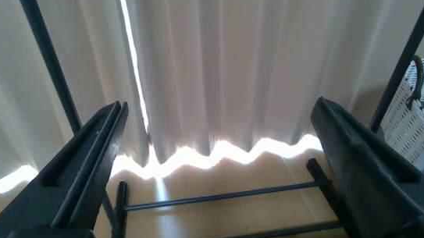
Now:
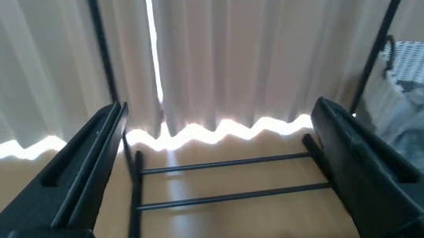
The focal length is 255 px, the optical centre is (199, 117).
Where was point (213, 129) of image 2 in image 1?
[207, 154]
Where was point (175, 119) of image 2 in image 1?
[163, 142]
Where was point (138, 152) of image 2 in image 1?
[122, 183]
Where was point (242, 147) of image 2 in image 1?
[240, 174]
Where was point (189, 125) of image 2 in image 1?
[180, 148]
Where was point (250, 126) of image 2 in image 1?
[248, 150]
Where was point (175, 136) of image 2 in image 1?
[164, 163]
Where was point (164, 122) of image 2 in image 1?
[151, 147]
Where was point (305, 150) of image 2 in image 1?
[311, 179]
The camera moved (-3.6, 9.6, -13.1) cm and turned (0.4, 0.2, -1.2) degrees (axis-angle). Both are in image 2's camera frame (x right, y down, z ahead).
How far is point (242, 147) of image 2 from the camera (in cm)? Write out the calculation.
Same point in image 1: (240, 174)
Lens distortion: small
Corrected for the turn = (240, 174) rotated by (-0.4, -0.2, 1.2) degrees = (238, 177)
Disparity in y = 177 - 147 = 30 px
Pixels from centre = 177 - 117 = 60 px
Depth = (focal length · move down - pixels from centre · move ahead) / disparity = (255 · 9.6 - 60 · (-13.1)) / 30 = (2448 - (-786)) / 30 = 3234 / 30 = 107.8 cm
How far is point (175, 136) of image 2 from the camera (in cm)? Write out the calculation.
Same point in image 1: (164, 163)
Lens distortion: small
Corrected for the turn = (164, 163) rotated by (-0.4, -0.2, 1.2) degrees = (162, 164)
Disparity in y = 164 - 136 = 28 px
Pixels from centre = 164 - 117 = 47 px
Depth = (focal length · move down - pixels from centre · move ahead) / disparity = (255 · 9.6 - 47 · (-13.1)) / 28 = (2448 - (-615.7)) / 28 = 3063.7 / 28 = 109.4 cm
